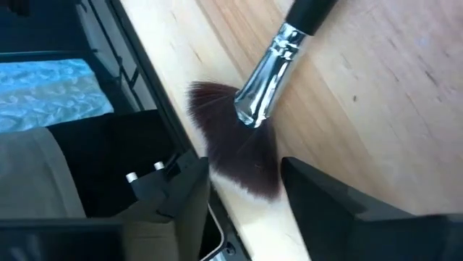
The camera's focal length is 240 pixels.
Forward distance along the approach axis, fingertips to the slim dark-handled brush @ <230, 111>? 17 mm
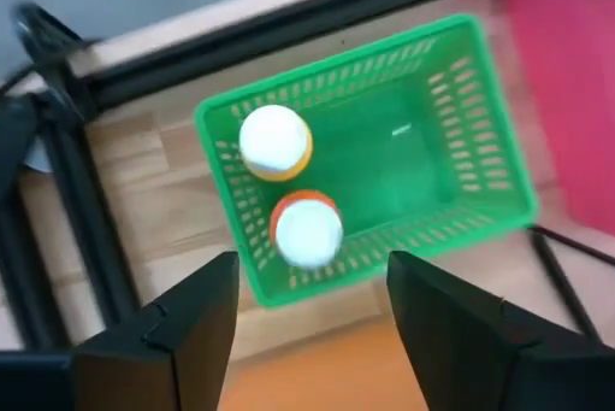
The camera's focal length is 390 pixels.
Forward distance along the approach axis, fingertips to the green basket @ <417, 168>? 147 mm
